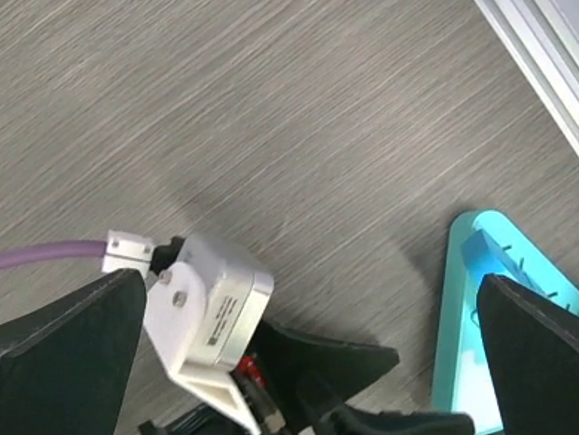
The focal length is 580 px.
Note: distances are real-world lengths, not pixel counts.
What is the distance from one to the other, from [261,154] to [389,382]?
0.560ft

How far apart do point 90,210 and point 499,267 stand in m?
0.247

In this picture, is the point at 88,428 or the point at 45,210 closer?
the point at 88,428

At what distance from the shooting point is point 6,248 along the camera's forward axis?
14.65 inches

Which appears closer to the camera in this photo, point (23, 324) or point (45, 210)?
point (23, 324)

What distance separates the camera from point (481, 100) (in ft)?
1.217

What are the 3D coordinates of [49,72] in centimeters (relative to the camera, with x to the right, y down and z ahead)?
(-14.9, -9.0, 36.8)

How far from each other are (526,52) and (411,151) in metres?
0.106

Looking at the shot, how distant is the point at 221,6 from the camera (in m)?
0.366

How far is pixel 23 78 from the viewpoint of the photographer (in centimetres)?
36.8

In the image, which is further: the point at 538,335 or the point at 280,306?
the point at 280,306

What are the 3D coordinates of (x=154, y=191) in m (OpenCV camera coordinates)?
(-0.085, -0.016, 0.371)

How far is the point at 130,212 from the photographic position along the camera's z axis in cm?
37.2

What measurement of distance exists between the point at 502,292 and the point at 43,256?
0.311 meters

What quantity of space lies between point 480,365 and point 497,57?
0.194m

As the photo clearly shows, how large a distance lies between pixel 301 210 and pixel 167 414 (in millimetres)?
157

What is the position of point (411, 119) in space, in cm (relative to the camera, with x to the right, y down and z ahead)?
(7.9, -6.3, 37.1)

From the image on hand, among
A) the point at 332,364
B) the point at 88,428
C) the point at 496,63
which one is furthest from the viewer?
the point at 496,63

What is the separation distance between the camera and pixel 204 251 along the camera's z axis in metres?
0.219

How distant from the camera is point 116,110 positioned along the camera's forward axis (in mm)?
369

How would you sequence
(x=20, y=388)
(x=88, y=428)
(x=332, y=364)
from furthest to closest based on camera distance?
1. (x=332, y=364)
2. (x=88, y=428)
3. (x=20, y=388)

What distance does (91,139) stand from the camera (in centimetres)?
36.9

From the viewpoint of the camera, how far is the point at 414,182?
1.225ft
